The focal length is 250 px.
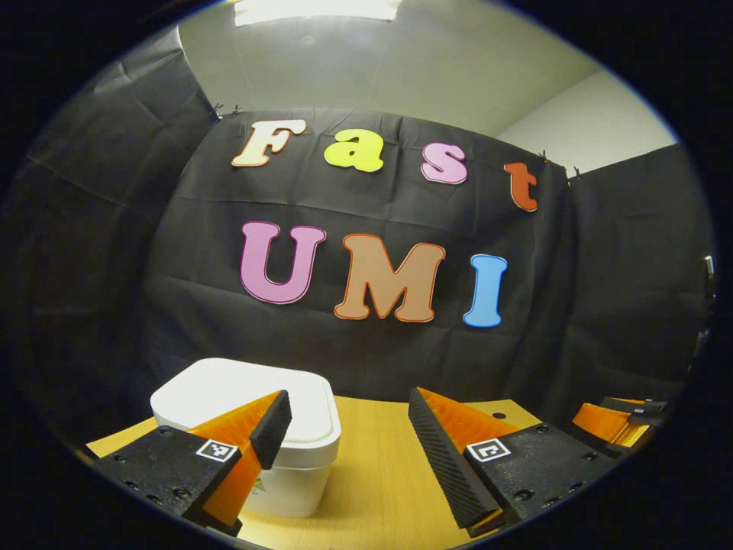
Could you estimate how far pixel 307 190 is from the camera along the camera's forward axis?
771 millimetres

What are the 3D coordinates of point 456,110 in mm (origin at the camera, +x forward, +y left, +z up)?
(1441, -763, 1531)

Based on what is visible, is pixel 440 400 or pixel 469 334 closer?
pixel 440 400

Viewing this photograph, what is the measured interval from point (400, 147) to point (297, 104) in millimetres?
1487

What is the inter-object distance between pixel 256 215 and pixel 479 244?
78.7cm

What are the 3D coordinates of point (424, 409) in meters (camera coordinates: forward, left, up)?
(0.113, -0.034, -0.085)

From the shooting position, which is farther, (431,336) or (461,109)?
(461,109)

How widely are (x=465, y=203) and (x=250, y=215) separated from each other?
2.500 ft

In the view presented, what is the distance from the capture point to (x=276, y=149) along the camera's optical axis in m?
0.781

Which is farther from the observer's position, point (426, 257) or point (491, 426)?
point (426, 257)

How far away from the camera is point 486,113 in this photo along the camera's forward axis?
136.1 cm

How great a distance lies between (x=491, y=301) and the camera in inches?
29.38

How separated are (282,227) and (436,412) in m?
0.774

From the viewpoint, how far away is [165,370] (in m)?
0.668

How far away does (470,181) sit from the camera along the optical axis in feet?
2.559

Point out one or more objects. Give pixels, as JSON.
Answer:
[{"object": "garbage bin", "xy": [292, 457]}]

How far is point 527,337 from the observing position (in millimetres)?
667

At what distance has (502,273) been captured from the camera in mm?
746
